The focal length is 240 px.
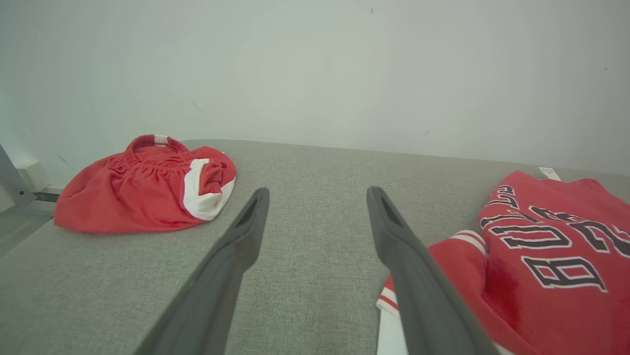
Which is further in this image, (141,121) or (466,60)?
(141,121)

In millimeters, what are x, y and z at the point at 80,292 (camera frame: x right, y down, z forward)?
(-195, 87, 188)

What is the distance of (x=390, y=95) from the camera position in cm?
55.3

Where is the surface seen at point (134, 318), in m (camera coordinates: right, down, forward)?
(-0.137, 0.099, 0.174)

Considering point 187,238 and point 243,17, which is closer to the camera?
point 187,238

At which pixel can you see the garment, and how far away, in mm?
(541, 257), 186 mm

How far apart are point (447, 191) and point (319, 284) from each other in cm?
23.4

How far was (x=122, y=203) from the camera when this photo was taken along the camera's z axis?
0.252 m

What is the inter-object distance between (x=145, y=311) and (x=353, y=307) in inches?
6.35

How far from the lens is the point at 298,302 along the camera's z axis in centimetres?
19.0

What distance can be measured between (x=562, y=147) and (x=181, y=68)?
97.1 cm

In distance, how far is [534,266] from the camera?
178 millimetres

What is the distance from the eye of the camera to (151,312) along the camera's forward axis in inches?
7.01

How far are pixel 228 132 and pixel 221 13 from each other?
0.258m

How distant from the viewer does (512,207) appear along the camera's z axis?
246mm

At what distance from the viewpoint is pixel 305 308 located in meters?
0.186

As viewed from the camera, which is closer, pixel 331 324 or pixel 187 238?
pixel 331 324

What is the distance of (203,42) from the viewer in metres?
0.515
